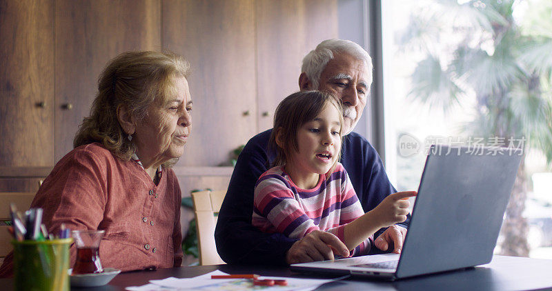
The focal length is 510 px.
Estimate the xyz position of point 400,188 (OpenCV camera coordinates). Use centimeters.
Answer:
(100, 35, 409)

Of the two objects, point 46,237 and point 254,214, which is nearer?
point 46,237

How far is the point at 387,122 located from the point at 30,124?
2.58 meters

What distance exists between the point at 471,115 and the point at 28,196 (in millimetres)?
3225

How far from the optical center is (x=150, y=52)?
4.84 ft

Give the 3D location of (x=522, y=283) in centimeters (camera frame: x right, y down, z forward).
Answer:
(42, 23, 86)

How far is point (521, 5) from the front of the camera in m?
3.62

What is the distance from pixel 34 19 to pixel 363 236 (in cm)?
257

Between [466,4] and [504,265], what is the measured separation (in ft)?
10.5

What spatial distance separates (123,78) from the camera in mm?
1431

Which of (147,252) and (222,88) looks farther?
(222,88)

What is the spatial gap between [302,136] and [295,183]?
119mm

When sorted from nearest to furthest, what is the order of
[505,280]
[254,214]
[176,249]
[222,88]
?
[505,280] < [254,214] < [176,249] < [222,88]

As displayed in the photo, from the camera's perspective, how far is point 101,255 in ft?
4.03

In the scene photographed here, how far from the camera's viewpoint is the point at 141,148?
144cm

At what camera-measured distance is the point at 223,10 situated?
356 centimetres

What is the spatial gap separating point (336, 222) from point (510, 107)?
302 cm

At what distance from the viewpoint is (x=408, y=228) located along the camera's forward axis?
0.78 m

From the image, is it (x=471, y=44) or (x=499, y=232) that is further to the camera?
(x=471, y=44)

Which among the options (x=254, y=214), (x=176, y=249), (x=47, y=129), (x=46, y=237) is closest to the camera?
(x=46, y=237)

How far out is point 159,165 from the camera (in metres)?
1.51

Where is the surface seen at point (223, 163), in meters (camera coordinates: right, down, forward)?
(-0.35, 0.12, 3.48)

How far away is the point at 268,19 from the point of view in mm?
3742
